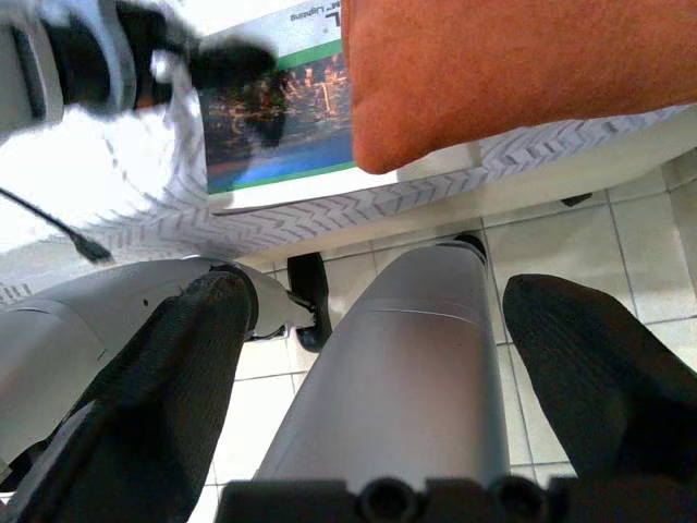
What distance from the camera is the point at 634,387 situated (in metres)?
0.062

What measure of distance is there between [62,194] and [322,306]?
446 millimetres

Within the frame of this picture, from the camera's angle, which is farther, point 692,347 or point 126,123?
point 692,347

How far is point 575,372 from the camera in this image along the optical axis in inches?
2.94

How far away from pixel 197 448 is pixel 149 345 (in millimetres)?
19

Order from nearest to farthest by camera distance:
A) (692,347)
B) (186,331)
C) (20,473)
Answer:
(186,331) < (20,473) < (692,347)

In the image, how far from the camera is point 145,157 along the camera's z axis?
1.108 ft

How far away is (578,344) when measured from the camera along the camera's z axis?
0.074m

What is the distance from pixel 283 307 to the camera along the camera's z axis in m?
0.538

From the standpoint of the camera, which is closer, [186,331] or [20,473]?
[186,331]

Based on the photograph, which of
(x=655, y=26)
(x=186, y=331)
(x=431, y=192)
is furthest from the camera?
(x=431, y=192)

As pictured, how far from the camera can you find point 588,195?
2.074 ft

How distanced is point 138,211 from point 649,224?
2.168ft

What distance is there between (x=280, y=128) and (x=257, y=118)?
20 millimetres

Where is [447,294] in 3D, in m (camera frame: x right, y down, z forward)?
(0.055, 0.021, 0.247)

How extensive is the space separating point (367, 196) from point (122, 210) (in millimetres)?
209

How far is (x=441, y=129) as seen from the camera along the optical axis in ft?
0.653

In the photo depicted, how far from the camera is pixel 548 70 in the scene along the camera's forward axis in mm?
175

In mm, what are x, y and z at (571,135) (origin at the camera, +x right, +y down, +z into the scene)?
(167, -91, 327)

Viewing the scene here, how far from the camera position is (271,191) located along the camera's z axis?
1.176 ft

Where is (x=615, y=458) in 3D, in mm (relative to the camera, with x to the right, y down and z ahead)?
(40, 30, 65)

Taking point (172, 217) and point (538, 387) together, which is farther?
point (172, 217)

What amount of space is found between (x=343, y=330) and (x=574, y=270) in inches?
21.44
